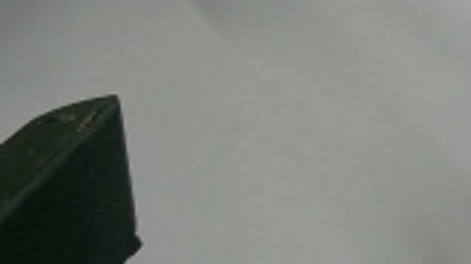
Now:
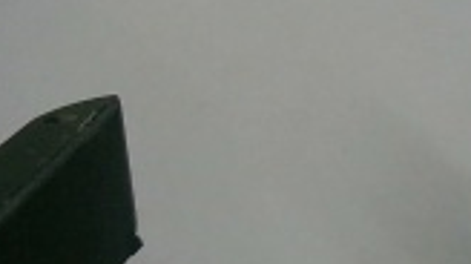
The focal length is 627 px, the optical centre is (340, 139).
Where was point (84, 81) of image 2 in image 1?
[106, 84]
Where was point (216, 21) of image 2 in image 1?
[249, 40]
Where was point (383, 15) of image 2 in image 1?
[415, 50]
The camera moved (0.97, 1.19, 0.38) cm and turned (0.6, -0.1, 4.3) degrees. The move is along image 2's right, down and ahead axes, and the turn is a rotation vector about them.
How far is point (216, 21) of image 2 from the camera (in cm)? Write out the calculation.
In image 1: (249, 40)
Lens distortion: small
With the camera's turn undone = (249, 40) rotated by (-0.6, 0.1, -4.3) degrees = (243, 54)
Shift in y = 54 - 21 = 33 px
Pixels from centre = 54 - 139 = -85 px
Depth = (focal length × move down - pixels from centre × move ahead) / shift = (627 × 1.19 - (-85) × 0.38) / 33 = (746.13 - (-32.3)) / 33 = 778.43 / 33 = 23.6 cm
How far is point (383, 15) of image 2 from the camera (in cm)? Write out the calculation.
In image 1: (415, 50)
Lens distortion: small
With the camera's turn undone = (415, 50) rotated by (-0.6, 0.1, -4.3) degrees = (409, 51)
Shift in y = 51 - 15 = 36 px
Pixels from centre = 51 - 139 = -88 px
Depth = (focal length × move down - pixels from centre × move ahead) / shift = (627 × 1.19 - (-88) × 0.38) / 36 = (746.13 - (-33.44)) / 36 = 779.57 / 36 = 21.7 cm
